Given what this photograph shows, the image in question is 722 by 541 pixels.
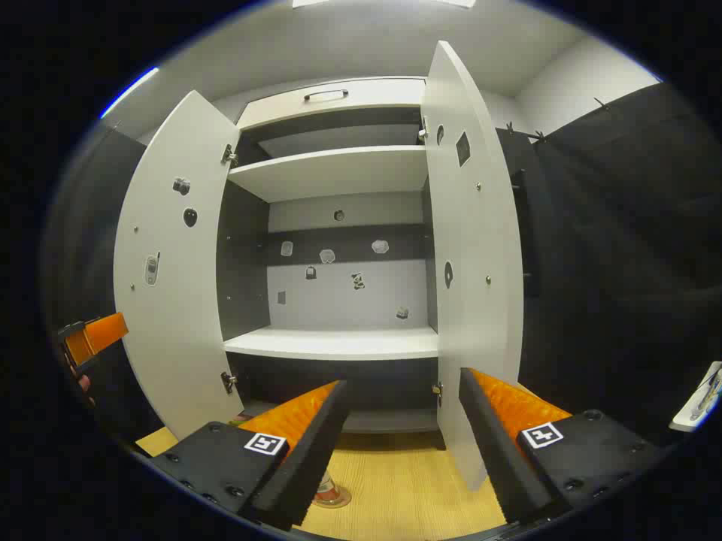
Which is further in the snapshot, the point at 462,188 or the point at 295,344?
the point at 295,344

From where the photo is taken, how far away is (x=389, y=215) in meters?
0.71

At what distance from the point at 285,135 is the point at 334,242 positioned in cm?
39.4

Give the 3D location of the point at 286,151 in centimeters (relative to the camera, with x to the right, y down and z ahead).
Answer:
(-24.0, -41.0, 62.7)

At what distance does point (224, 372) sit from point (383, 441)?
46.9 centimetres

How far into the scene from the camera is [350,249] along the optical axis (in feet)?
2.36

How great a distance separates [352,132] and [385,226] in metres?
0.33

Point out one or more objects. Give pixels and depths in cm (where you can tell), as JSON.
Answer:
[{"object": "wooden tabletop", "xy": [411, 489]}, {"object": "shelves", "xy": [343, 341], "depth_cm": 51.7}]

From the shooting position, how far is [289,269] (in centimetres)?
73.9

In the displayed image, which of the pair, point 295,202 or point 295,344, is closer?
point 295,344

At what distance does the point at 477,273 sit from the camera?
22.2 centimetres

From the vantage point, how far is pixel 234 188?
0.51 m

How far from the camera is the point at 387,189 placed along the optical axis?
66.6 cm

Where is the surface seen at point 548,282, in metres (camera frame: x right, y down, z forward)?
(0.797, 0.052, 0.792)

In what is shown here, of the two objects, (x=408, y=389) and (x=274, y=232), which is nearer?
(x=408, y=389)

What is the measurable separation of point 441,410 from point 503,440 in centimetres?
42.4

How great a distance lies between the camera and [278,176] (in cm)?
51.8

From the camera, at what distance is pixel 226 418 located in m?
0.39
